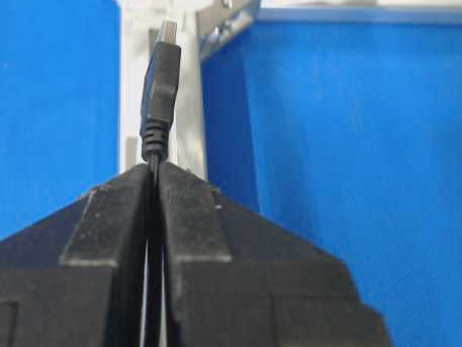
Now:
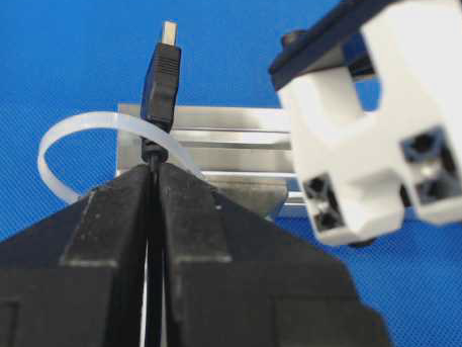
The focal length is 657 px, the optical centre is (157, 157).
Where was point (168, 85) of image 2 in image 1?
moved
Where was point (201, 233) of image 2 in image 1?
on the gripper
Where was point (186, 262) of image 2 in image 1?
on the gripper
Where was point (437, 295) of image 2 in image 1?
[390, 78]
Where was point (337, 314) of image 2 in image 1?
on the gripper
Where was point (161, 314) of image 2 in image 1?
moved
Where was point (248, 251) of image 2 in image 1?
on the gripper
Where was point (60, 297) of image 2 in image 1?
on the gripper
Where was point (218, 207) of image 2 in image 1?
on the gripper
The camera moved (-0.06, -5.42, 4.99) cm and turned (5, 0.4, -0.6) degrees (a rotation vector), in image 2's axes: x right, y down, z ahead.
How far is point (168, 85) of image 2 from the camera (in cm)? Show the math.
Match in image 1: it moved, so can't triangulate
Estimated depth ≈ 15.3 cm
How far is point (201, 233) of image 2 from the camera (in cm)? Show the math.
Match in image 1: it moves with the camera, so can't triangulate
Estimated depth ≈ 9.6 cm
